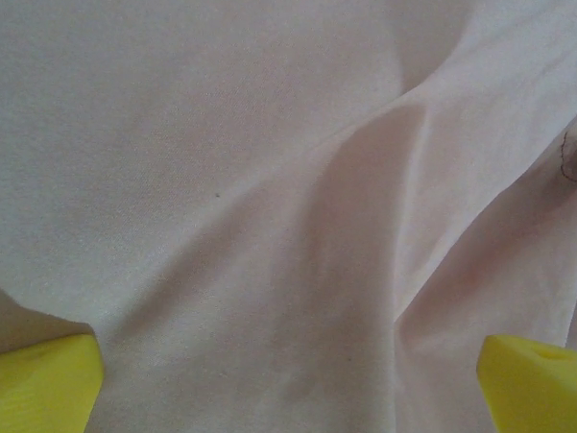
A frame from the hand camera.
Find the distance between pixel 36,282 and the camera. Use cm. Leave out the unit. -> 8.7
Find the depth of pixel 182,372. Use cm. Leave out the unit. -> 11.4
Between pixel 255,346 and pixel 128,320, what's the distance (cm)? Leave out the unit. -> 4.2
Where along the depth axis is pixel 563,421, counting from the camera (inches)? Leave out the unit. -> 2.7
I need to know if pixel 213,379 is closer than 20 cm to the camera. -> Yes.
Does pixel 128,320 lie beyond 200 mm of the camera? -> No.
